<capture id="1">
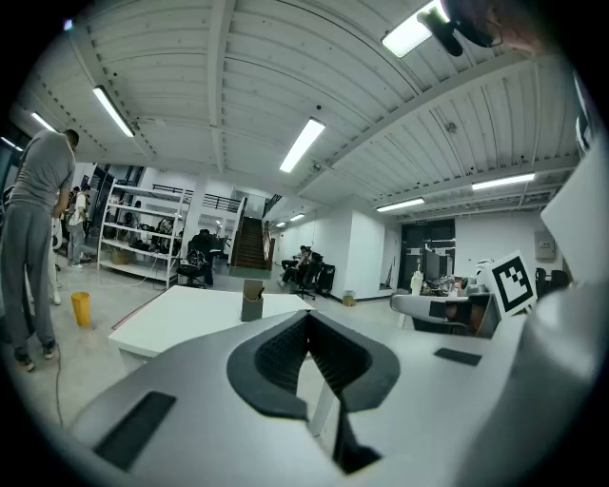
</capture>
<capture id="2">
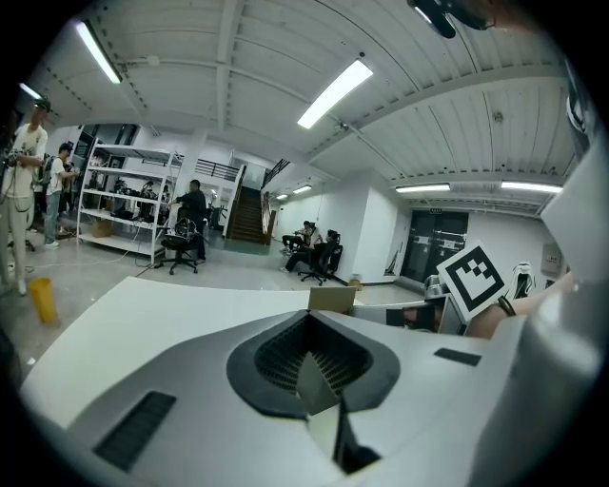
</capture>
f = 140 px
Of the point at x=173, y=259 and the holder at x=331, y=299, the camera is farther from the point at x=173, y=259.
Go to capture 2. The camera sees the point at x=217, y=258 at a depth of 2.7 metres.
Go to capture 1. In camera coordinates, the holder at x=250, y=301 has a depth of 0.5 metres.
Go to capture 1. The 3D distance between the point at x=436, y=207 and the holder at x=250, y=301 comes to 4.6 metres.
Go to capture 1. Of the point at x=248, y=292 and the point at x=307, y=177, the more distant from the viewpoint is the point at x=307, y=177.
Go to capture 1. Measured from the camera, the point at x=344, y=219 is 3.6 metres away.
